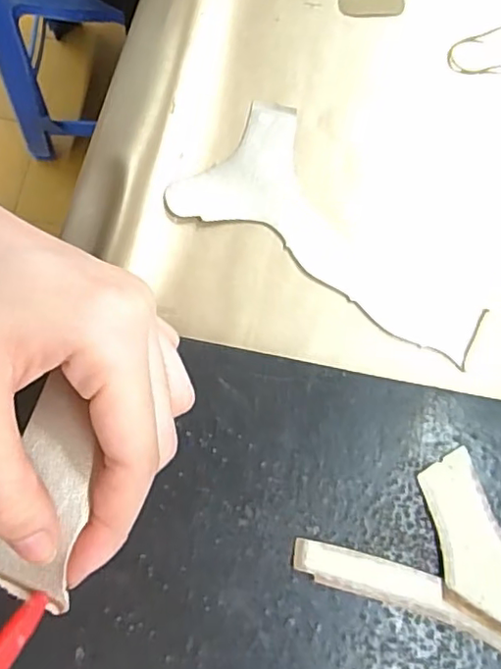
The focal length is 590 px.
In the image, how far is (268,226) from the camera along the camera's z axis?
1.118 feet

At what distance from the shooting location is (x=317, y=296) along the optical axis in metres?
0.34

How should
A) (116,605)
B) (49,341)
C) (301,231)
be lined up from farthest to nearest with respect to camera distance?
(301,231) > (116,605) > (49,341)

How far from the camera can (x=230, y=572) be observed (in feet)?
0.95

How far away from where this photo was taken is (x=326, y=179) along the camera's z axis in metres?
0.35

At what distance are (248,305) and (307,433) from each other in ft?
0.25

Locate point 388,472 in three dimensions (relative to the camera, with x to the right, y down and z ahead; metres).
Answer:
(0.066, 0.065, 0.300)

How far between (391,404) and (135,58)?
0.867 ft

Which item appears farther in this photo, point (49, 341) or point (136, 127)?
point (136, 127)

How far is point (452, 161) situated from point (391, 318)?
0.345 ft

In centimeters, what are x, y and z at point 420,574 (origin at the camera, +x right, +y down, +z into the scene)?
(7.7, 10.9, 29.2)

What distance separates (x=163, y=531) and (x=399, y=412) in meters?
0.13

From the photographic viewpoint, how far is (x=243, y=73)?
354 millimetres

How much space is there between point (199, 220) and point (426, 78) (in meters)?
0.17

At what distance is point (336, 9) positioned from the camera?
1.202ft

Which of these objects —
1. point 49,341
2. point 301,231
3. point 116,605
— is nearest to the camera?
point 49,341

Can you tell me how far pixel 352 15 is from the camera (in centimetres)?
36.7

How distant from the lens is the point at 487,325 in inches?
13.21

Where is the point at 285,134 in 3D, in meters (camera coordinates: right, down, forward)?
(0.021, -0.122, 0.351)

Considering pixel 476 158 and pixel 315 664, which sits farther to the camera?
pixel 476 158

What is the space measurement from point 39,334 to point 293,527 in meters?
0.18

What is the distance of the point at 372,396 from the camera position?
0.30 m

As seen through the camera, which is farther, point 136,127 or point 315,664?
point 136,127
